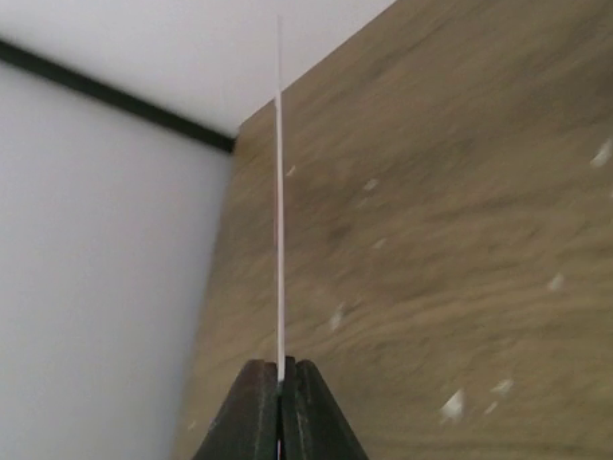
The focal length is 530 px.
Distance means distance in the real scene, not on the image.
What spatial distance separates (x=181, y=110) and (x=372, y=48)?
417mm

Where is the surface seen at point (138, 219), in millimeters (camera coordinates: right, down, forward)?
(-278, -18, 851)

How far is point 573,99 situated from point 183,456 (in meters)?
0.626

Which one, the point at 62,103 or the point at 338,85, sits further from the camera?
the point at 62,103

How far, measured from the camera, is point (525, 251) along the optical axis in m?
0.367

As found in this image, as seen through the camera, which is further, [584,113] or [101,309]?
[101,309]

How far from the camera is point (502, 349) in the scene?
1.181 ft

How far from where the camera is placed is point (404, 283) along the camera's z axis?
456 mm

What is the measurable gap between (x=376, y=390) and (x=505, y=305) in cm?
13.7

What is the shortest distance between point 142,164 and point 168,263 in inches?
6.92

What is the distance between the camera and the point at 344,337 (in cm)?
50.2

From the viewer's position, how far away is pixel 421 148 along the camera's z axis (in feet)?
1.610

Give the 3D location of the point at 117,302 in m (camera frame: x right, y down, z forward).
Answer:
(-0.295, 0.113, 0.803)

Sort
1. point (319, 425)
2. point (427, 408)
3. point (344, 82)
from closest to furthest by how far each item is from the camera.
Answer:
1. point (319, 425)
2. point (427, 408)
3. point (344, 82)

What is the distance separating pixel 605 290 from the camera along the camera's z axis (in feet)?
1.035

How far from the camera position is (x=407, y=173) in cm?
49.7

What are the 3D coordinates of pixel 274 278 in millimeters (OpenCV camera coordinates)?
(-40, 59, 647)

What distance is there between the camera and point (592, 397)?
0.305m

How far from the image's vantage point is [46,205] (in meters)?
0.770

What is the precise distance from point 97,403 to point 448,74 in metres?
0.649

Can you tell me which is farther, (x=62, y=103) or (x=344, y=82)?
(x=62, y=103)

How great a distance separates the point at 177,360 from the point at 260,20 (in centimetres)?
53.2

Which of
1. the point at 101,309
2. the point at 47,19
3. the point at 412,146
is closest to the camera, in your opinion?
the point at 412,146
